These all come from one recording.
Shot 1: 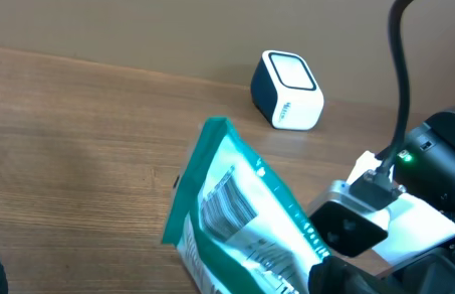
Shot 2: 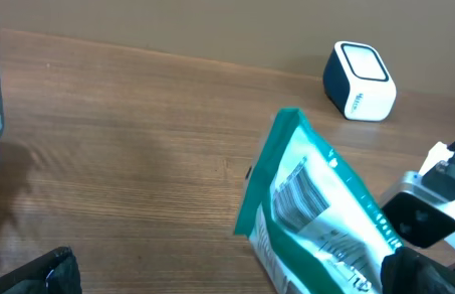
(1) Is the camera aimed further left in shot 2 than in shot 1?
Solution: Yes
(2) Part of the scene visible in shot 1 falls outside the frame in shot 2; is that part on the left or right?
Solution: Right
